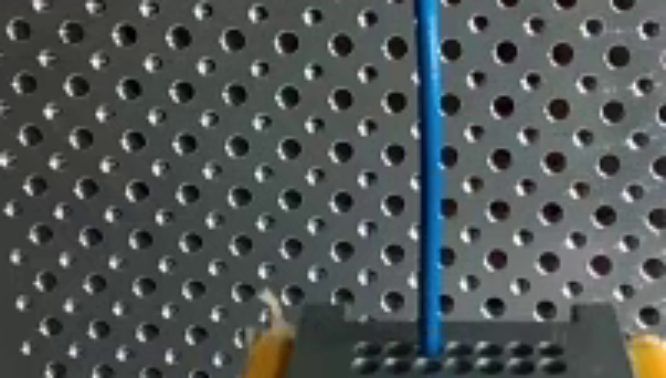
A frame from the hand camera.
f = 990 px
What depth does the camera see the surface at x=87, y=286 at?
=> Its depth is about 41.5 centimeters.
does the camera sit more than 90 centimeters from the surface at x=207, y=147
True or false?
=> false
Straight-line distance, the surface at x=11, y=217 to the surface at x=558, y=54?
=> Roughly 22.2 centimeters.
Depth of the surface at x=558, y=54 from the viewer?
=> It's about 35.9 centimeters away.
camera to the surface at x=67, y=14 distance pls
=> Approximately 38.2 centimeters.
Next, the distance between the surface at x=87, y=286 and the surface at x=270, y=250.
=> The distance is about 7.8 centimeters.
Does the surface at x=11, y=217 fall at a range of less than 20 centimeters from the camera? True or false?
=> false
